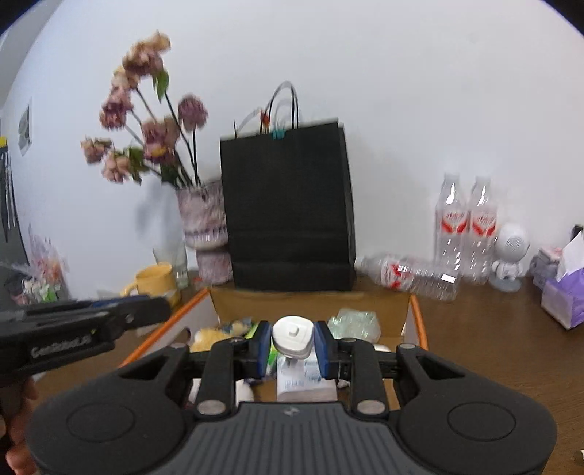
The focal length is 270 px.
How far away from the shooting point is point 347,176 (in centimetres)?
47.3

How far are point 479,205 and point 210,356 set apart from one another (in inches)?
21.58

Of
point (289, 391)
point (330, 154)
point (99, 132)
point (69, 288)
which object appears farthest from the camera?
point (69, 288)

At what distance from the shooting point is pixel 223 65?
0.533 metres

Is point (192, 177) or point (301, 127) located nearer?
point (301, 127)

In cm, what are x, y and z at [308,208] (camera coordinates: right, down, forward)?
(2.9, -10.2, 49.1)

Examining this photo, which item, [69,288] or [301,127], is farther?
[69,288]

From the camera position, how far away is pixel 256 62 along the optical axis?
50.9cm

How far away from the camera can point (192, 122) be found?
443mm

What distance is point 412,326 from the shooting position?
0.316 m

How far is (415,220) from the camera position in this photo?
0.540m

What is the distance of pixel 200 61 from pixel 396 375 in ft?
2.581

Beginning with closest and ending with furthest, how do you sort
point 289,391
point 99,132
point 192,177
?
point 289,391 < point 192,177 < point 99,132

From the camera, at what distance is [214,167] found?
2.147ft

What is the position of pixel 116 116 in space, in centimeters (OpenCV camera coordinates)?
(-40.2, -33.8, 45.5)

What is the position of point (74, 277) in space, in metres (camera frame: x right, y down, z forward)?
(-1.296, 0.077, 1.223)

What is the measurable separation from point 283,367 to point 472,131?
0.557m

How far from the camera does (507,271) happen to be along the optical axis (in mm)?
443

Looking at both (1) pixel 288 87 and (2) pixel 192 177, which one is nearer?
(1) pixel 288 87

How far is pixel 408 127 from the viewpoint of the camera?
1.535 feet

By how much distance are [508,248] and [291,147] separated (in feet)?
1.557

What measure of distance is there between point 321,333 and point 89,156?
0.714 metres

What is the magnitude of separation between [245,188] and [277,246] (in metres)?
0.133
